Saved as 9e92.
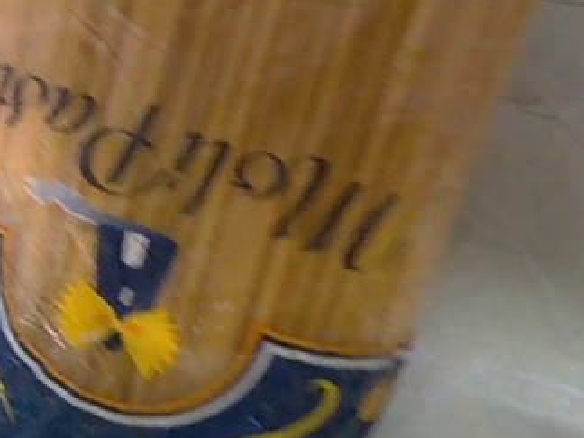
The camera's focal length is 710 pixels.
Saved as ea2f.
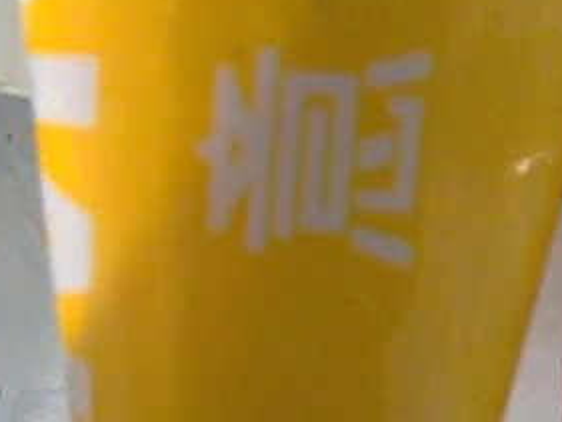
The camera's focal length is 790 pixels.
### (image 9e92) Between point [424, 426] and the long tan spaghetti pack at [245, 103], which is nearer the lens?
The long tan spaghetti pack at [245, 103].

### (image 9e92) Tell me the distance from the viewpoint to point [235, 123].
3.6 inches.

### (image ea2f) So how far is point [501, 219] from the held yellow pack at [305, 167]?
0.5 inches.

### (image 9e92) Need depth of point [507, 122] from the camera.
4.3 inches.

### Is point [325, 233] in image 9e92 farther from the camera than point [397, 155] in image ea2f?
Yes.

